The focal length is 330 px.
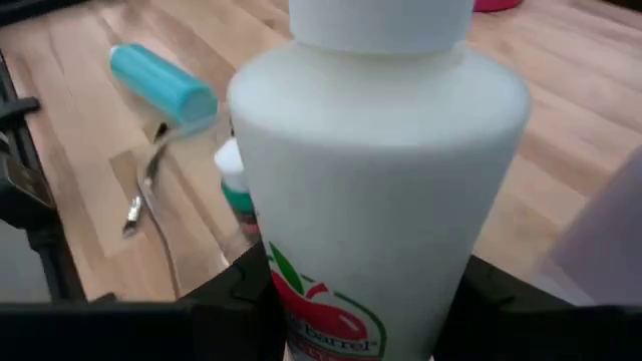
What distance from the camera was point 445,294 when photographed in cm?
6.6

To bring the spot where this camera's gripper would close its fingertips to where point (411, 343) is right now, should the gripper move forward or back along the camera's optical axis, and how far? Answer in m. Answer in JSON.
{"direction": "back", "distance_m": 0.038}

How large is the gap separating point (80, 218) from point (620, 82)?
1.891 feet

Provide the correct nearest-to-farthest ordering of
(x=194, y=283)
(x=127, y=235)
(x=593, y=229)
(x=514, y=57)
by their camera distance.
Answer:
(x=593, y=229)
(x=194, y=283)
(x=127, y=235)
(x=514, y=57)

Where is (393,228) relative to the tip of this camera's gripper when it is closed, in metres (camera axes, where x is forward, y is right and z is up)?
(-0.062, 0.000, 0.012)

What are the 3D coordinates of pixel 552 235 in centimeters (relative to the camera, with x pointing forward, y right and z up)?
(25.7, 18.5, -4.2)

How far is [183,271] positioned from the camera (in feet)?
0.835

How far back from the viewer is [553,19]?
44.9 centimetres

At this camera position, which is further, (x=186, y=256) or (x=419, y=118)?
(x=186, y=256)

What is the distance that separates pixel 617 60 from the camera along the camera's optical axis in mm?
387

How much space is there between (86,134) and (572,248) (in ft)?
1.462

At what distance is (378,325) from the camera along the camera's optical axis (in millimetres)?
62

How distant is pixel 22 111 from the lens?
37.5 cm

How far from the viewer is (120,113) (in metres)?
0.374

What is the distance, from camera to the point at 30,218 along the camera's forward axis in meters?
0.268

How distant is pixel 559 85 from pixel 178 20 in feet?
1.745

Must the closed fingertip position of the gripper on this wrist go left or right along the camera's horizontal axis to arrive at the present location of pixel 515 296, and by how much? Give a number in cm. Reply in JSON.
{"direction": "right", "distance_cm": 2.6}

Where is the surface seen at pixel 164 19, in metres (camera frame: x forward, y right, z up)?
(0.508, -0.247, 0.257)

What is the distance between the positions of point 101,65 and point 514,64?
1.756 feet

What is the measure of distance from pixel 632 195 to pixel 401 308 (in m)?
0.149

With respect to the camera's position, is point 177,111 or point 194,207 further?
point 177,111

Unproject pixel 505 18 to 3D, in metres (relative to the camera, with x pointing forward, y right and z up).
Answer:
(0.457, 0.262, 0.233)

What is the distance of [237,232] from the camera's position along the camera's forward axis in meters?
0.273

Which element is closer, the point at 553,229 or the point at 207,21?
the point at 553,229

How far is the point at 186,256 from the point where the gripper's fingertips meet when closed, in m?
0.198

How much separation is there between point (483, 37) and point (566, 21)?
4.93 inches

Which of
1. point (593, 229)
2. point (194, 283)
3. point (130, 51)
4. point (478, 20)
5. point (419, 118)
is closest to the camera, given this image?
point (419, 118)
